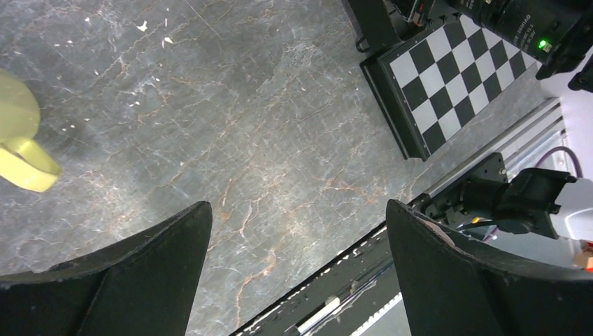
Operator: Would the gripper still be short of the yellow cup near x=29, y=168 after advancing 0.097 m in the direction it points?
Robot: no
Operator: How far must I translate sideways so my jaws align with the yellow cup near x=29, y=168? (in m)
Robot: left 0.176 m
